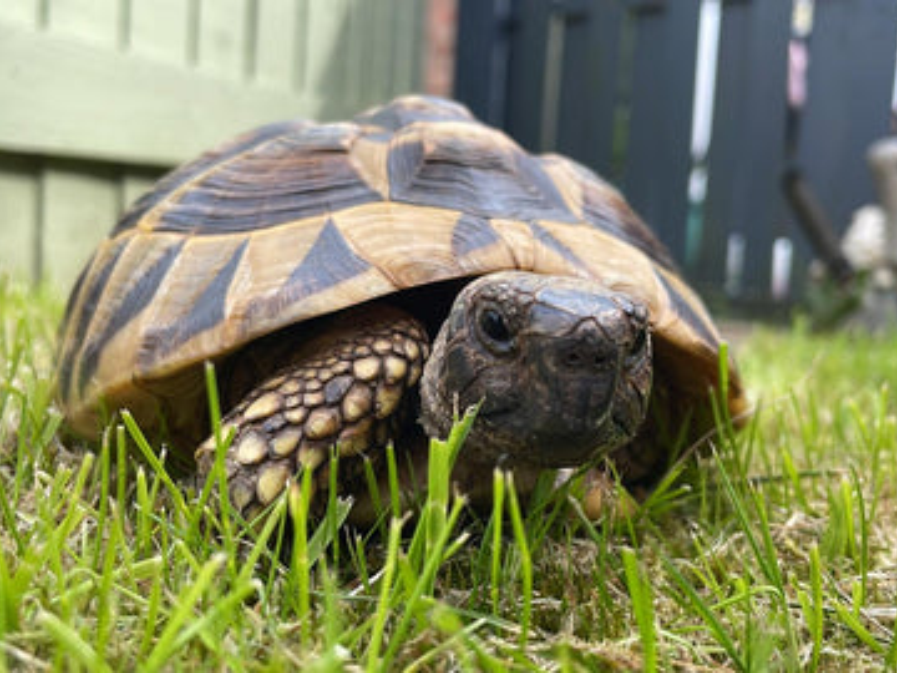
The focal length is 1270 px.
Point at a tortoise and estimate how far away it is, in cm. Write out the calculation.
Position in the image: (392, 310)
Edge pixels: (73, 295), (716, 330)
Span in pixels = √((716 − 73)² + (330 − 295)²) = 644 px
Physical span ≈ 12.5 cm
Distance = focal length × physical span ÷ span in pixels = 1270 × 12.5 ÷ 644 = 24.7 cm
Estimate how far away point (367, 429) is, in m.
0.23
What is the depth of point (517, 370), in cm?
20.7
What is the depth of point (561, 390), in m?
0.20
